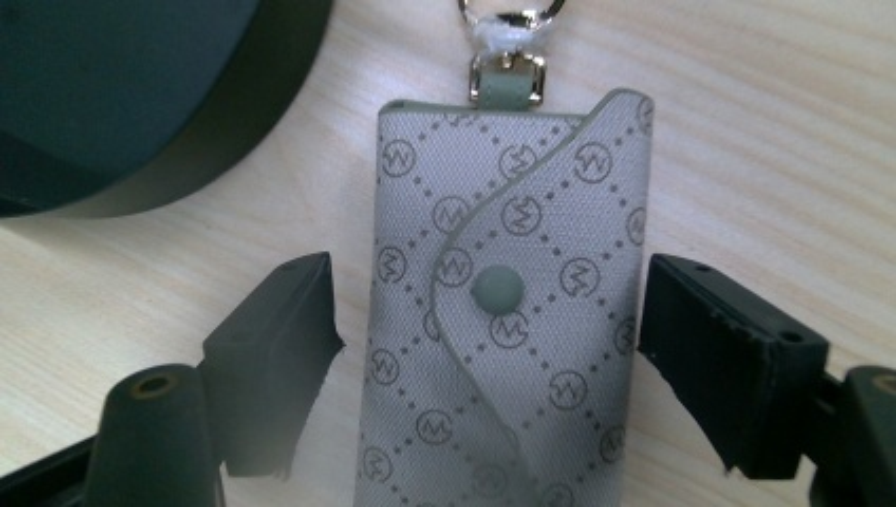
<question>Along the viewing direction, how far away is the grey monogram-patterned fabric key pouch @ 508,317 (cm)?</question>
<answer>It's roughly 9.7 cm from the lens.</answer>
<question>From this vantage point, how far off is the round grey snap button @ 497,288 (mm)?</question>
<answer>95 mm or so.</answer>
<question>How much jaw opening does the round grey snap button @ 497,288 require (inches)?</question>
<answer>Roughly 0.4 in.</answer>
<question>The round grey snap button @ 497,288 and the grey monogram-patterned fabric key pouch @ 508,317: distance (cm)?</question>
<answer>Just about 0.7 cm.</answer>
